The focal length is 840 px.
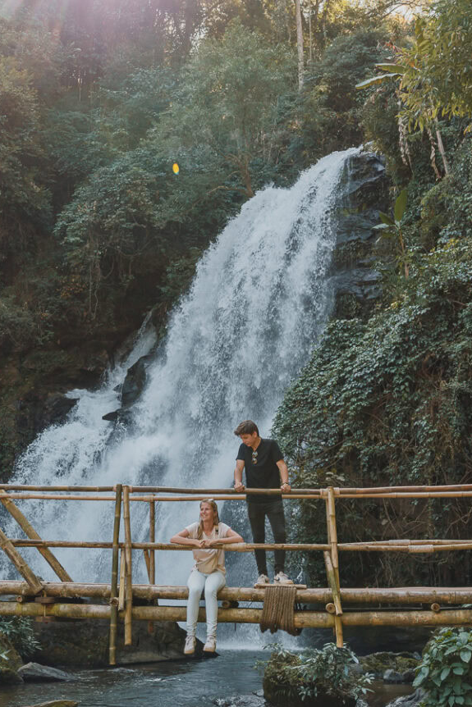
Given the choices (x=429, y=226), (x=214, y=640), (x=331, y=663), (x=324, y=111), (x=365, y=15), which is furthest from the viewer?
(x=365, y=15)

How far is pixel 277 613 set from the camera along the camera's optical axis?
18.8ft

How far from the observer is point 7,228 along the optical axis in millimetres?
20474

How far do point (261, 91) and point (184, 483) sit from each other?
390 inches

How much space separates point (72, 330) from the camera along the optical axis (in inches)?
776

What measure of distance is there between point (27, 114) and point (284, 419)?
37.2 feet

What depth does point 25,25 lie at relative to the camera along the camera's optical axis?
22911 mm

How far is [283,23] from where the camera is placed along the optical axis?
92.1 feet

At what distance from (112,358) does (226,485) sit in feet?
20.7

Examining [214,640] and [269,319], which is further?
[269,319]

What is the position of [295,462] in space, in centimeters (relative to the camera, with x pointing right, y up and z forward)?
(88, -162, 1253)

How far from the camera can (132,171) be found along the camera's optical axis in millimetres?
19563

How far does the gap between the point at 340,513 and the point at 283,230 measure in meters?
7.04

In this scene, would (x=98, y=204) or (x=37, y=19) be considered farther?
(x=37, y=19)

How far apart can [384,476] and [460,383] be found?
1.87m

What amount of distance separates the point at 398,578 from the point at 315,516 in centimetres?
142

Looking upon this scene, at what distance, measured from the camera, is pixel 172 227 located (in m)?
20.1

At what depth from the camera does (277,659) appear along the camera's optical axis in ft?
29.3

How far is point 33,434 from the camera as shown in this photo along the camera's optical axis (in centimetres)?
1830

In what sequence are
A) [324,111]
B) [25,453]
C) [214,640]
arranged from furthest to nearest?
1. [324,111]
2. [25,453]
3. [214,640]

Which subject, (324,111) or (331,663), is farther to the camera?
(324,111)

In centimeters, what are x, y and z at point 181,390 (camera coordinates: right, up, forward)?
(-108, -74, 1672)

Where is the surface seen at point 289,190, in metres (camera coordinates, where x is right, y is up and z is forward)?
(1.19, 3.64, 18.77)
